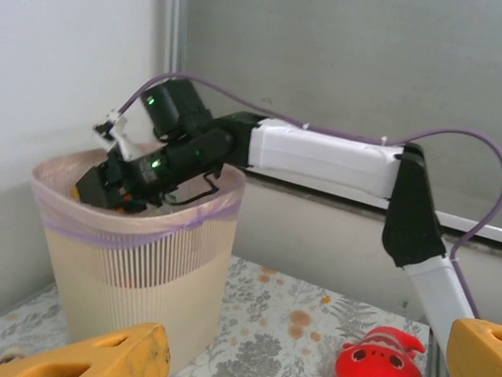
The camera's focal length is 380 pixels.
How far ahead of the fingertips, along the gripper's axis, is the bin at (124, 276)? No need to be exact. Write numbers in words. Three hundred millimetres.
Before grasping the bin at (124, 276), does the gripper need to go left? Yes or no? Yes.
